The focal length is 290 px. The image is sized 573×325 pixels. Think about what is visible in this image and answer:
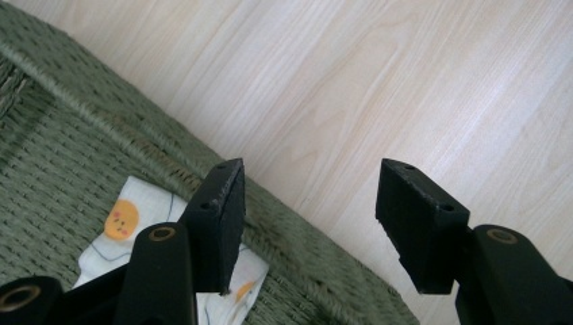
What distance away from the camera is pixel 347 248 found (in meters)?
0.25

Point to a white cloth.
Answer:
(137,225)

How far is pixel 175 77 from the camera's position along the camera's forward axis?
260mm

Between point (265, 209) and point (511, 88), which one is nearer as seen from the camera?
point (265, 209)

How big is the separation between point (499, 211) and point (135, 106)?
297mm

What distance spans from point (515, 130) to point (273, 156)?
20.3 centimetres

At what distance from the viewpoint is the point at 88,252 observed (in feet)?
0.76

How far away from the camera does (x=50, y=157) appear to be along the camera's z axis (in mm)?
264

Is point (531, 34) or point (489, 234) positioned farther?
point (531, 34)

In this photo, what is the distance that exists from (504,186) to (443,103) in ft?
0.28

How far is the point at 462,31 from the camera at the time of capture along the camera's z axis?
24.4 centimetres

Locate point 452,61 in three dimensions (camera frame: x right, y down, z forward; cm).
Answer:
(13.9, -8.5, 24.5)

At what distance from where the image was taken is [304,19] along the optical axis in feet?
0.83

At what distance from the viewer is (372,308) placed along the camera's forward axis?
0.16 meters

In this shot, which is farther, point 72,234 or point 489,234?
point 72,234

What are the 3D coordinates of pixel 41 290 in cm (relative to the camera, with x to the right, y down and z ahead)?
(-4.4, 2.3, 5.2)

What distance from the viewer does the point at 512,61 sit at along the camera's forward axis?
0.793 feet

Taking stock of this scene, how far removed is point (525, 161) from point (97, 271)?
0.36m
